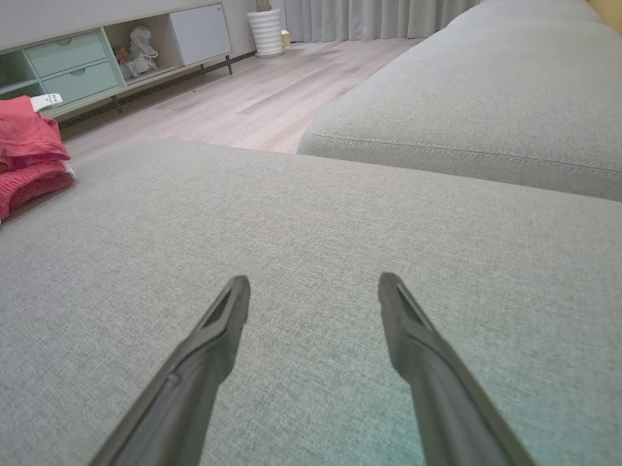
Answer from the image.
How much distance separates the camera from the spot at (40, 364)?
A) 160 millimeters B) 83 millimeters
A)
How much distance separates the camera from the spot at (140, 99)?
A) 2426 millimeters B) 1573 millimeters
A)
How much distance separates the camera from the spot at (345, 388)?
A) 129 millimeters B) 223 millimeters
A)
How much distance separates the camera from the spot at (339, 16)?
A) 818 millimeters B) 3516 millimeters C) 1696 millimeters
B)
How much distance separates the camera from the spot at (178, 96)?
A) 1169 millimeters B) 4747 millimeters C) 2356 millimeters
C)
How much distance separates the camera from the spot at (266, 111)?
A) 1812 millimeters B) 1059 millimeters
A)
